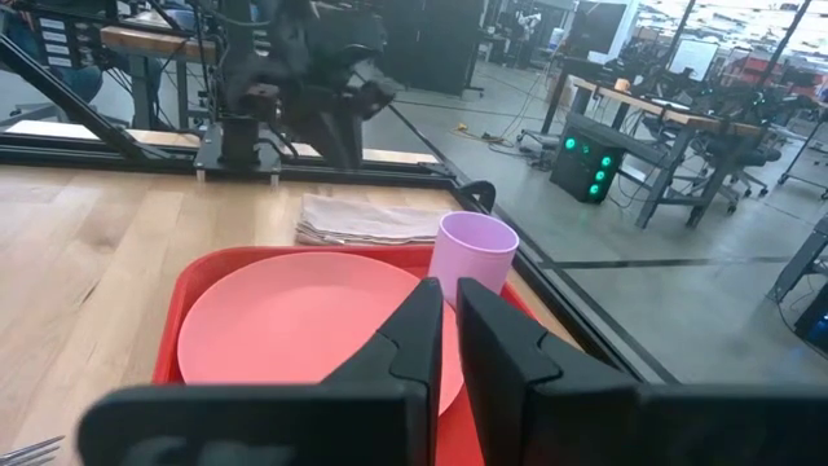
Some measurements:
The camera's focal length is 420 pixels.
Is the cup near (481, 254) still farther away than 10 cm along the line the tool tip is pointing? Answer in JSON.
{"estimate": true}
lateral offset of the cup near (481, 254) from the gripper fingers? Give it in centimetres. Roughly is fine. Answer in JSON. Positive means right.
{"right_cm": 6}
how far in front of the tool tip is the tray near (412, 258), along the approach
Give it in centimetres. Roughly is fine. Answer in JSON.
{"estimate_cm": 38}
